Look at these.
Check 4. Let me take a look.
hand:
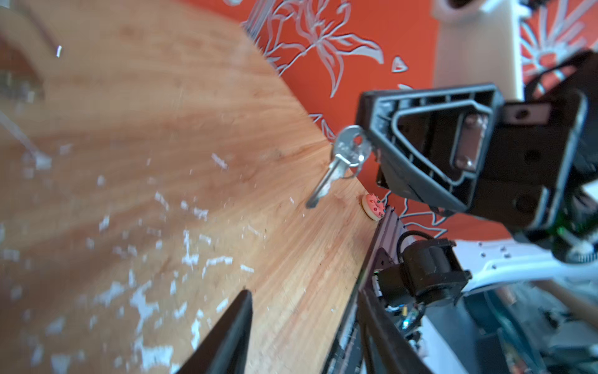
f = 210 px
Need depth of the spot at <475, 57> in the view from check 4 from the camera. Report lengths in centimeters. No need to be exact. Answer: about 13 cm
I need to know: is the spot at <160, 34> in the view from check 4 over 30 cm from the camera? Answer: yes
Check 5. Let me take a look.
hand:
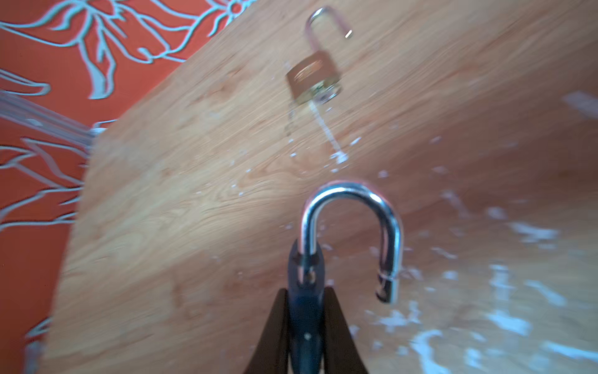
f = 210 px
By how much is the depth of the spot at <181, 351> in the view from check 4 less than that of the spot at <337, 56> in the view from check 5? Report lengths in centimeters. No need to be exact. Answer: 7 cm
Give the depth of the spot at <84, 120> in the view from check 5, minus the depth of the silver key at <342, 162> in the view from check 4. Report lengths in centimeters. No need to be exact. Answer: 43 cm
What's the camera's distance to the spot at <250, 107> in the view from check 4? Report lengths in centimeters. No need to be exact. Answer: about 46 cm
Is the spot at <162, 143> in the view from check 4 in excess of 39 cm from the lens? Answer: no
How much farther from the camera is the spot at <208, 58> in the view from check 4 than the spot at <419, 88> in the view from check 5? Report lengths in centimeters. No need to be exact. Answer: 26 cm
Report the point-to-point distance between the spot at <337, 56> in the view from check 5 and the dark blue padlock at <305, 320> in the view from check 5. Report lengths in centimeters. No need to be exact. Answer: about 27 cm
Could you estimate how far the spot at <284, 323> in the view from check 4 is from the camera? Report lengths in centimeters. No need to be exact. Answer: about 26 cm
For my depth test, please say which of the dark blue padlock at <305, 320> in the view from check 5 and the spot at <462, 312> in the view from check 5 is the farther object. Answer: the spot at <462, 312> in the view from check 5
